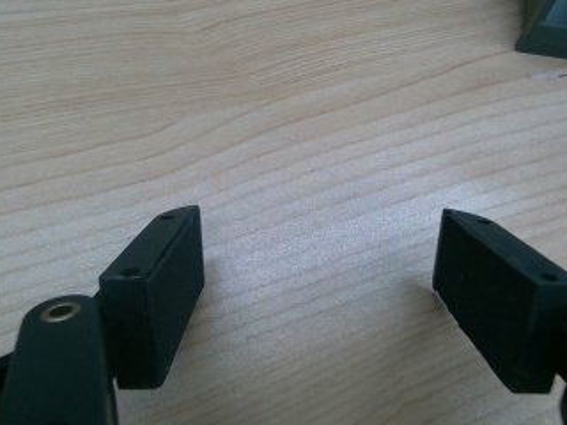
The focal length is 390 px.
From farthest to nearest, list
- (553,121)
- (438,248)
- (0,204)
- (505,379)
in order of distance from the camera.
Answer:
(553,121)
(0,204)
(438,248)
(505,379)

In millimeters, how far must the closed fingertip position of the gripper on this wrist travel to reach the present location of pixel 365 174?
31

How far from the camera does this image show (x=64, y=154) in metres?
0.130

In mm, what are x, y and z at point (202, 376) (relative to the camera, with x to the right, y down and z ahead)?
(-21, 42, 98)

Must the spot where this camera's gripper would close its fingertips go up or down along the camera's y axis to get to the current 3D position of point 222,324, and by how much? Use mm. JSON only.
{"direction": "down", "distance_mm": 23}

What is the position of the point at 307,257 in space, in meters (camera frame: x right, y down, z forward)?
(0.007, 0.013, 0.114)

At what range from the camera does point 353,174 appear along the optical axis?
0.129 metres

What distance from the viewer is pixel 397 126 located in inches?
5.52

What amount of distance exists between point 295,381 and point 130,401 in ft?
0.135

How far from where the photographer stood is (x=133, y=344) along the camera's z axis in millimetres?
63

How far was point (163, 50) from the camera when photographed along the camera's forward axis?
0.156 meters

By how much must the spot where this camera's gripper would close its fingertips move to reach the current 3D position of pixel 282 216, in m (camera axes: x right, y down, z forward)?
(-0.010, -0.006, 0.007)

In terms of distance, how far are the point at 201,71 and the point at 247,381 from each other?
0.114 m

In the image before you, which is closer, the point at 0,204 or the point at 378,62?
the point at 0,204

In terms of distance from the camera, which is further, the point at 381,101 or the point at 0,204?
the point at 381,101

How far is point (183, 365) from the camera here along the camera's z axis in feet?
0.325

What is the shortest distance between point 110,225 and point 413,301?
9.3 cm

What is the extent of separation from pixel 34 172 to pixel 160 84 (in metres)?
0.054

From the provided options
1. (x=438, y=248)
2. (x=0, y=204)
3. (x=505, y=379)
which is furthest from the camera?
(x=0, y=204)

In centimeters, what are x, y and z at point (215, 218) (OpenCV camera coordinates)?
(-2.1, 0.2, 12.0)

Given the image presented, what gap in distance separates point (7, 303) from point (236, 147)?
0.267 ft

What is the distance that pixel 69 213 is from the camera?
0.119 metres

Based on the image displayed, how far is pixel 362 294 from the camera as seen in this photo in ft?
0.359

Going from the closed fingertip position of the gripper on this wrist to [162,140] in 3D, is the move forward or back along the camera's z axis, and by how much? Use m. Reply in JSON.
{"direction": "forward", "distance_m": 0.020}

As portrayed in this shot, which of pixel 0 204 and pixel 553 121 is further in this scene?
pixel 553 121

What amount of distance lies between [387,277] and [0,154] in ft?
0.434

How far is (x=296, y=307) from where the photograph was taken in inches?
4.23
